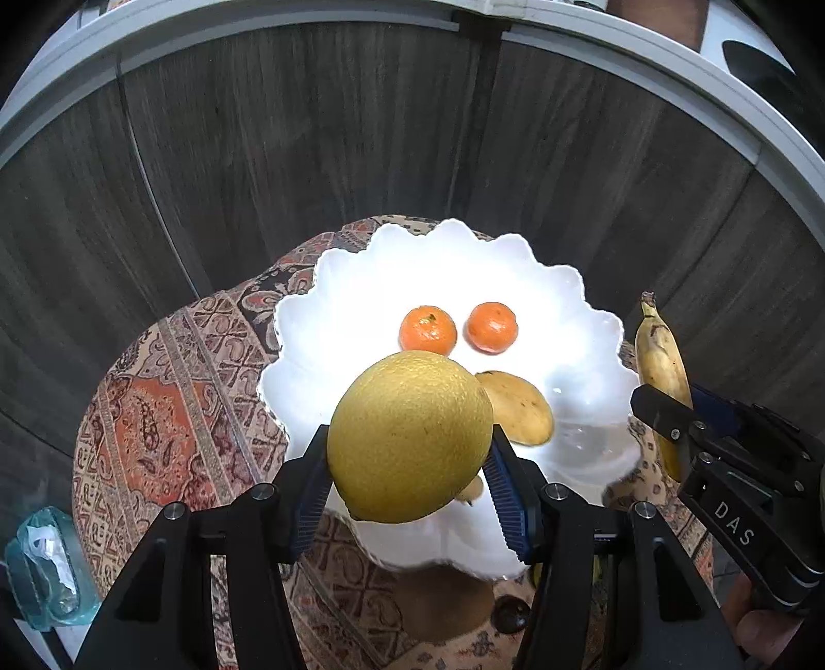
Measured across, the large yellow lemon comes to 5 centimetres.
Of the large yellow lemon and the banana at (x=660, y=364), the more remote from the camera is the banana.
